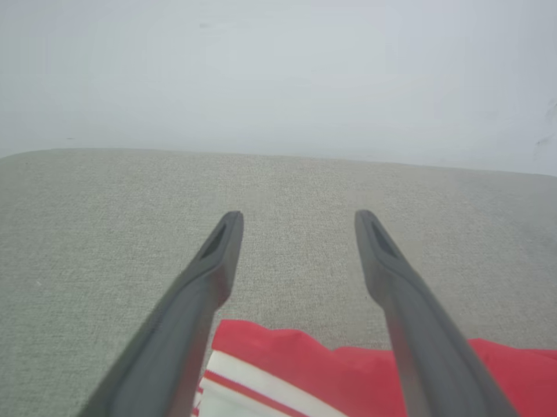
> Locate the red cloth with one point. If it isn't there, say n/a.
(299, 358)
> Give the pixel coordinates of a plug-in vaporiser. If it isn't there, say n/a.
n/a
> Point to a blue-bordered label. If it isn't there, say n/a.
n/a
